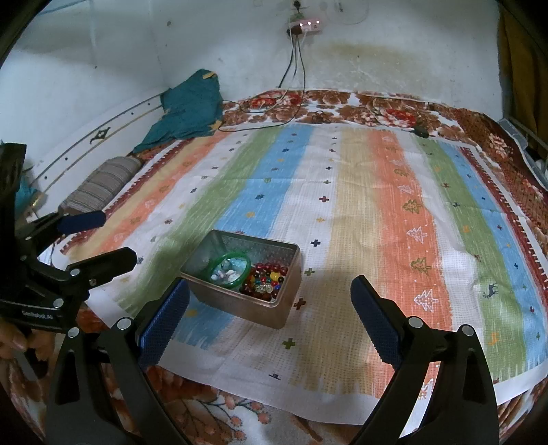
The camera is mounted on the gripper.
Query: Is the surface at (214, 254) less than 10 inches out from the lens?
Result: nope
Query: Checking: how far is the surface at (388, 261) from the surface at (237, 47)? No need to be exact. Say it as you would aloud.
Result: forty-eight inches
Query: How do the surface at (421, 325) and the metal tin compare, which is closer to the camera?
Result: the surface at (421, 325)
